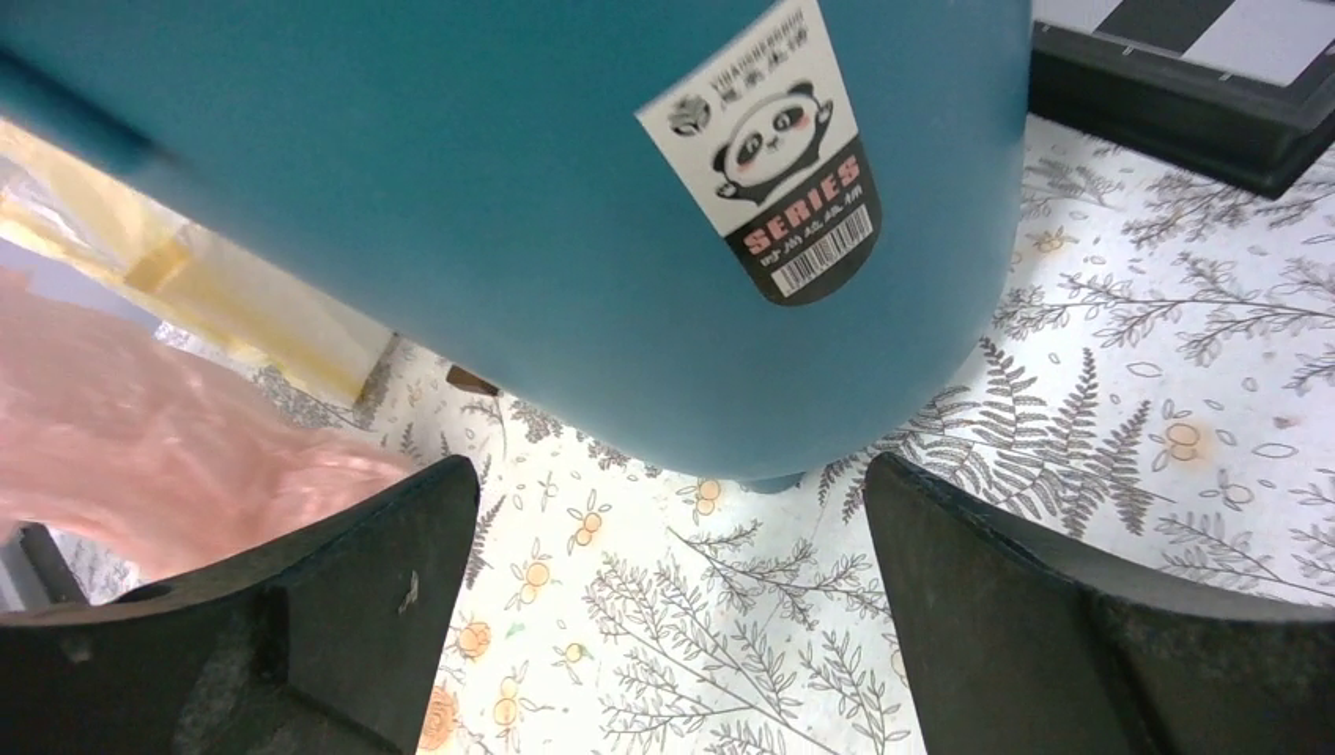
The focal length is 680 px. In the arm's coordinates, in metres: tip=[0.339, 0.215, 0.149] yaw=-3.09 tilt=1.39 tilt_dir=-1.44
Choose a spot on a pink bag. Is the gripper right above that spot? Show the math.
Pink bag: pixel (159, 491)
Spot straight below the gripper: (836, 592)
Error right in the picture ≈ -0.201 m
Error up in the picture ≈ 0.025 m
Picture right, in the arm's axes = (cos(yaw), sin(yaw)) = (cos(-3.09), sin(-3.09)) = (-0.999, -0.052)
Picture up, in the arm's axes = (-sin(yaw), cos(yaw)) = (0.052, -0.999)
Move = error right × picture right + error up × picture up = -0.201 × (-0.999, -0.052) + 0.025 × (0.052, -0.999) = (0.202, -0.015) m
New position = tip + move = (0.339, 0.215) + (0.202, -0.015) = (0.541, 0.200) m
Distance to move = √(0.202² + (-0.015)²) = 0.203 m
Lined up (within 0.02 m)? 0.203 ≥ 0.02, so no
